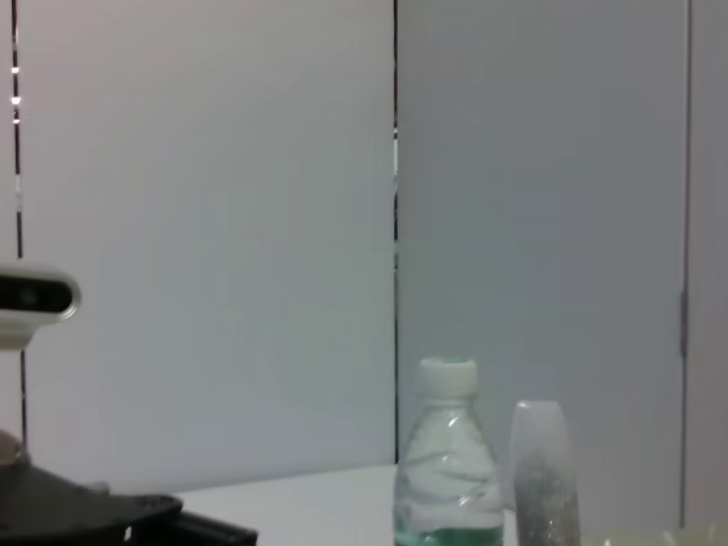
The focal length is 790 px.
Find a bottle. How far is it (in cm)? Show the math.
Location: (448, 494)
Edges: (395, 486), (500, 486)
Size in the image = 500 - 395 = 105 px
Physical size: about 5.5 cm
Depth = focal length * physical size / size in the image = 790 * 5.5 / 105 = 41.4 cm
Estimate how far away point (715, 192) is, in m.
0.546
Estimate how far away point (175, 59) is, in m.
0.813
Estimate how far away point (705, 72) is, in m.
0.550
